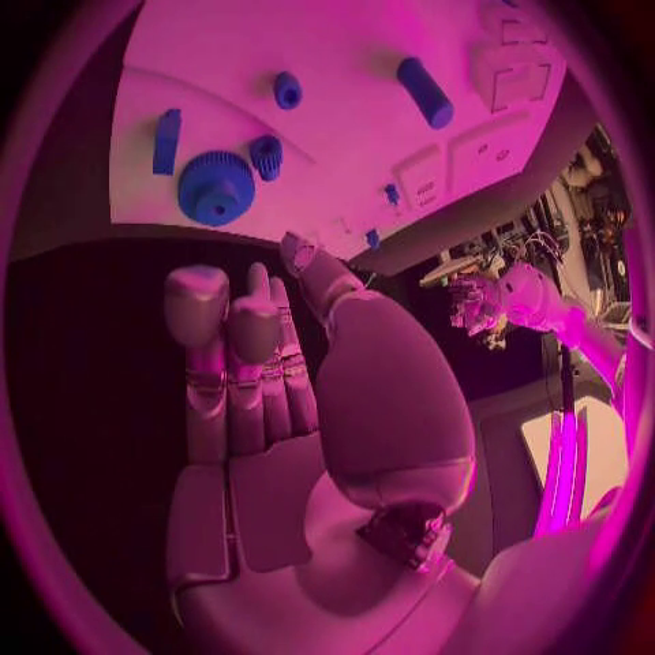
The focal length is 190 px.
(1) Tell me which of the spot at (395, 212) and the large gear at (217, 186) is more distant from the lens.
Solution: spot at (395, 212)
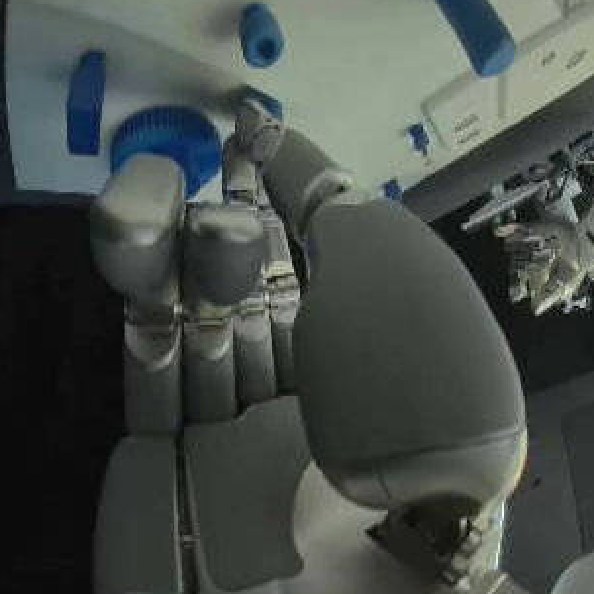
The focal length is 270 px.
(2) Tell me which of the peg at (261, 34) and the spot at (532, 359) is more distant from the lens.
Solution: spot at (532, 359)
